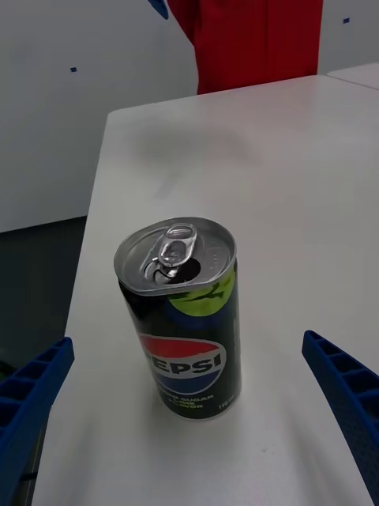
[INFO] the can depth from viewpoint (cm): 11.3
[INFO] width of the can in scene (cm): 4.6
